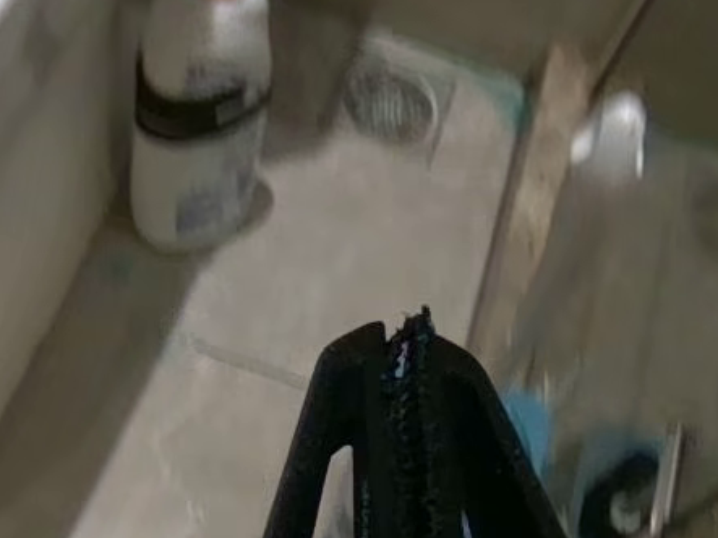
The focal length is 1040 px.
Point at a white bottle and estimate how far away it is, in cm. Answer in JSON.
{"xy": [205, 59], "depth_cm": 62.9}
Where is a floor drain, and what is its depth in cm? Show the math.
Location: (393, 107)
Endpoints: (346, 89), (435, 120)
Size in pixels = √((435 - 346)² + (120 - 89)²) = 94 px
Real size ≈ 8.2 cm
Distance from the camera = focal length · real size / size in pixels = 1040 · 8.2 / 94 = 90.7 cm
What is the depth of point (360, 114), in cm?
89.9
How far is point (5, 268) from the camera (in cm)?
61.9
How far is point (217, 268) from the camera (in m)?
0.817
